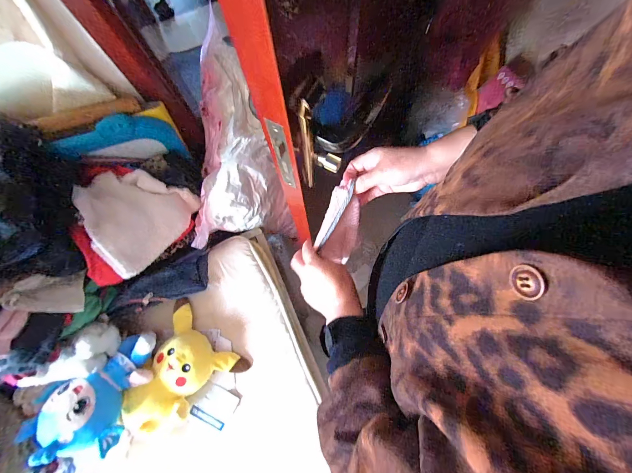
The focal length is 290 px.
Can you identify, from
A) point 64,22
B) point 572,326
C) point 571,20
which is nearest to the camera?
point 572,326

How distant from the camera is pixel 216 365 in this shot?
742 millimetres

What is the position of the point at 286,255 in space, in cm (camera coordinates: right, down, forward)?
(-13.7, 8.7, 132.8)

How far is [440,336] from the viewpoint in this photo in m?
0.18

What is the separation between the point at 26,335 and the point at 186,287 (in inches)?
12.49

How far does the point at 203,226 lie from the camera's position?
0.78m

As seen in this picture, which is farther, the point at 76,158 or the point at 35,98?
the point at 76,158

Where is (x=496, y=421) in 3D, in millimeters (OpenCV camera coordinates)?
(83, 86, 133)

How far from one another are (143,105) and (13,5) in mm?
237

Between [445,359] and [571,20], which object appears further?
[571,20]

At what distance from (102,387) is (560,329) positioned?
0.85 m

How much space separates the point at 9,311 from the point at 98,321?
0.537 feet

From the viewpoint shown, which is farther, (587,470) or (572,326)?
(572,326)

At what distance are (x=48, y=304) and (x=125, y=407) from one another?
30.2cm

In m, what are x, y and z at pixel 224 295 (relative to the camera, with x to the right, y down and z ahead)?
(-0.264, 0.170, 0.832)

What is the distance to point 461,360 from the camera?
6.51 inches

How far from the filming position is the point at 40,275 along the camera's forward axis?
1.955ft

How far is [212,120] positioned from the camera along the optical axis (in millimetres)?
887

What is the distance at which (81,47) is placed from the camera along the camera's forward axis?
55.3cm

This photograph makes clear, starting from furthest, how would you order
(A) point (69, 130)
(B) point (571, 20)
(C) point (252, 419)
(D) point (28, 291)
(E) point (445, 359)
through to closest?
(B) point (571, 20)
(C) point (252, 419)
(A) point (69, 130)
(D) point (28, 291)
(E) point (445, 359)

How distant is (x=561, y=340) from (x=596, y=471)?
4.7cm

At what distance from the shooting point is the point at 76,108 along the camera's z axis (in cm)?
62.3

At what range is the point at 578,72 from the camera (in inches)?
8.05
